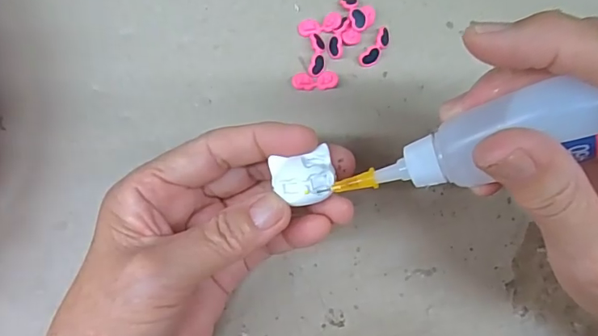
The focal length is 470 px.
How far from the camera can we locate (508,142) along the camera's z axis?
133mm

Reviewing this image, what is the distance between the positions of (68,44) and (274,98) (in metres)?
0.118

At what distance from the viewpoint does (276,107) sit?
25.2 centimetres

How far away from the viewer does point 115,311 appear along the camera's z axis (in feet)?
0.541

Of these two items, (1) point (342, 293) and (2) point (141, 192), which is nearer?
(2) point (141, 192)

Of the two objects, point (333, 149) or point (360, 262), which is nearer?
point (333, 149)

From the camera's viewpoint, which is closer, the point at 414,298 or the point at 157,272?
the point at 157,272

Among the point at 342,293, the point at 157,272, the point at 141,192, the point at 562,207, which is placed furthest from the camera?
the point at 342,293

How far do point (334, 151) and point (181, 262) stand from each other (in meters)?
0.074

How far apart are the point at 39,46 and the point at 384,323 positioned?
238 millimetres

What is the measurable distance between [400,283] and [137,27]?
0.197m

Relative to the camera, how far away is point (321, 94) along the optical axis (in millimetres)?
252

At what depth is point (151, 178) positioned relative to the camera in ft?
0.619

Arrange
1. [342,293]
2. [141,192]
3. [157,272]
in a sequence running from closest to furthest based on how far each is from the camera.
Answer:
[157,272] < [141,192] < [342,293]

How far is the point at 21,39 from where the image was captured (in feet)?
0.851

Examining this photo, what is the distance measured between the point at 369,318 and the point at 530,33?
162 millimetres

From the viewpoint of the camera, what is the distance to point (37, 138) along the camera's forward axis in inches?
9.87

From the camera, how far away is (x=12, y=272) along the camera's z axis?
0.244 meters

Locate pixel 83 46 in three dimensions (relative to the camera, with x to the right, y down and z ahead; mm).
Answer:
(-118, -67, 258)

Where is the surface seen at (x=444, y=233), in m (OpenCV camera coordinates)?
(0.076, 0.034, 0.245)

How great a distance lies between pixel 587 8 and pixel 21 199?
0.326 m

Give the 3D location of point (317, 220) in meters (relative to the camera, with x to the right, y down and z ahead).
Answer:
(0.007, 0.021, 0.193)

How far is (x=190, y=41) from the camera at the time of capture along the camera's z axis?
25.9 centimetres
